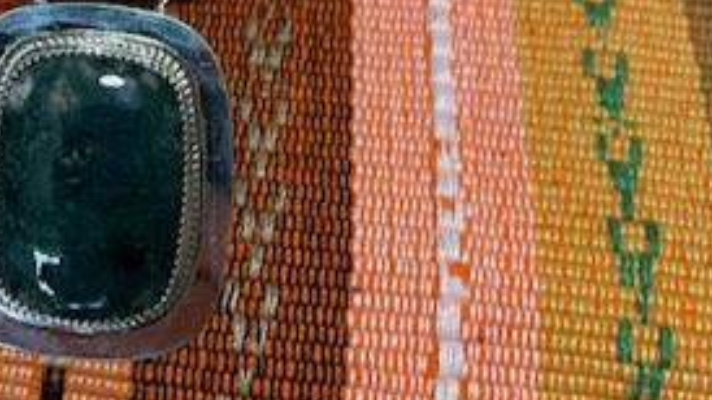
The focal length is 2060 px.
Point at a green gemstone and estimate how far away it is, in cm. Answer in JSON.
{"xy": [87, 188], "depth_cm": 23.7}
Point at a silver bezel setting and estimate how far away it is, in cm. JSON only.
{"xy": [196, 193], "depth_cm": 23.8}
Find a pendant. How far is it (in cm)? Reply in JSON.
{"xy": [89, 180], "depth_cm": 23.7}
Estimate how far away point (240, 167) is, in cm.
24.5
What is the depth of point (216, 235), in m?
0.236
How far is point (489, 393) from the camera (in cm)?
23.4
